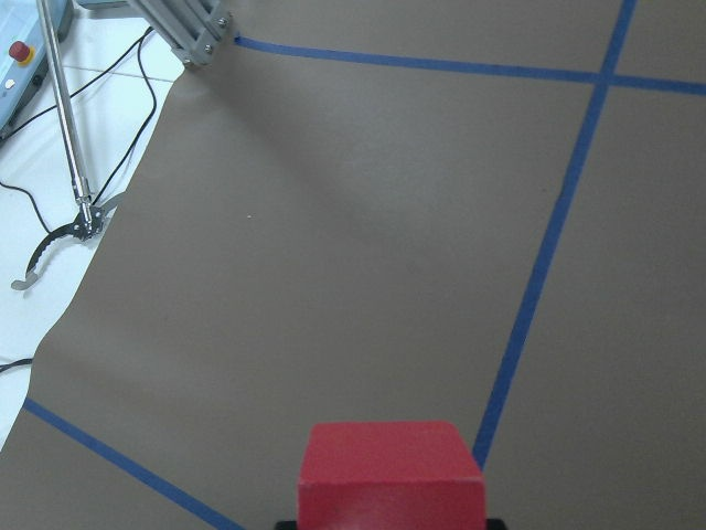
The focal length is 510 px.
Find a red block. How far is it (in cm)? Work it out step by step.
Location: (398, 475)
Endpoints: (300, 475), (481, 475)
Size in the image = 481 - 300 = 181 px
Real size: about 4.3 cm
Depth = focal length * real size / size in the image = 510 * 4.3 / 181 = 12.1 cm
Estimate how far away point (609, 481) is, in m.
0.305
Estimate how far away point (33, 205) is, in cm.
57.1
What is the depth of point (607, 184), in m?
0.362
